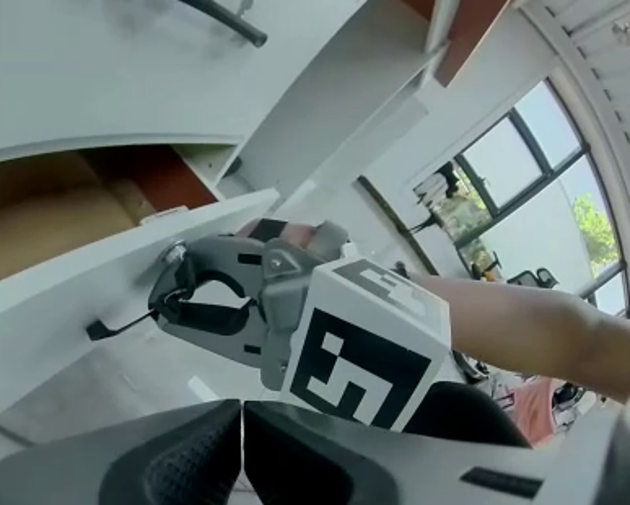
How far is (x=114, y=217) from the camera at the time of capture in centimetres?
24.2

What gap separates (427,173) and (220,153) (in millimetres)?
2875

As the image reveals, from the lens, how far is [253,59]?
0.508 ft

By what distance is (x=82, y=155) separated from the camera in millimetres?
224

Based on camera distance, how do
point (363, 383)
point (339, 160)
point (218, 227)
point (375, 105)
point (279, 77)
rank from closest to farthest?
1. point (363, 383)
2. point (218, 227)
3. point (279, 77)
4. point (375, 105)
5. point (339, 160)

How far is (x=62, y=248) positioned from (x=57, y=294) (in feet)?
0.60

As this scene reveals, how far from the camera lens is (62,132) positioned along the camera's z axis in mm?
73

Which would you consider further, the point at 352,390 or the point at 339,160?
the point at 339,160

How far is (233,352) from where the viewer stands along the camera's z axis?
155 millimetres

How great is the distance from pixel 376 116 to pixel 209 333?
1013mm

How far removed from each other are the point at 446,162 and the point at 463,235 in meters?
0.89

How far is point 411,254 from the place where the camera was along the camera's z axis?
2730mm

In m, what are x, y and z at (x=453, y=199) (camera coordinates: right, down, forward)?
(1.594, -0.610, 2.823)

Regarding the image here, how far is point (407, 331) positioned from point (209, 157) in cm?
27.8

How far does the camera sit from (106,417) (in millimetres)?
182

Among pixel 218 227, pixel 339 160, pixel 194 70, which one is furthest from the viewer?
pixel 339 160

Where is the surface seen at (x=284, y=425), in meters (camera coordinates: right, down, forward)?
(-0.008, 0.061, 0.074)

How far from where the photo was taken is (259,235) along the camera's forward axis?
0.16 meters

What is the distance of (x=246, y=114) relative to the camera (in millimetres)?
218

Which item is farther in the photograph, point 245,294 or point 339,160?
point 339,160

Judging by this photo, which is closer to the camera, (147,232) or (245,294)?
(147,232)

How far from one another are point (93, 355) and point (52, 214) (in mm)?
187

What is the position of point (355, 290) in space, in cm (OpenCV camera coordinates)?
(1.6, 1.4, 9.6)
